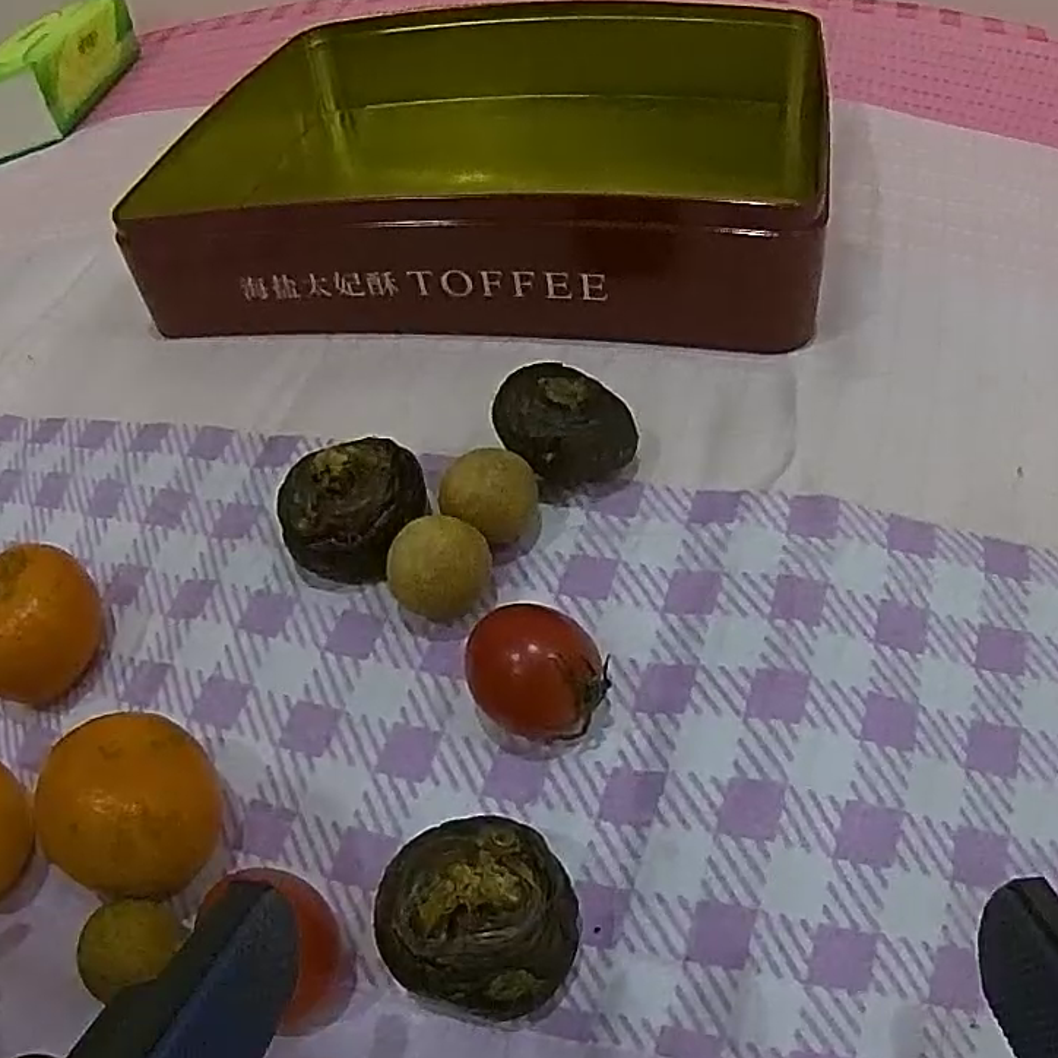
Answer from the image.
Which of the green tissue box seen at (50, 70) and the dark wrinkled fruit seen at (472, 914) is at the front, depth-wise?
the dark wrinkled fruit
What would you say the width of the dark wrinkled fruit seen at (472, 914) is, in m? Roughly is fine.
0.04 metres
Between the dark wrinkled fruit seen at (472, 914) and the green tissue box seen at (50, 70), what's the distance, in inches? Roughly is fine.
22 inches
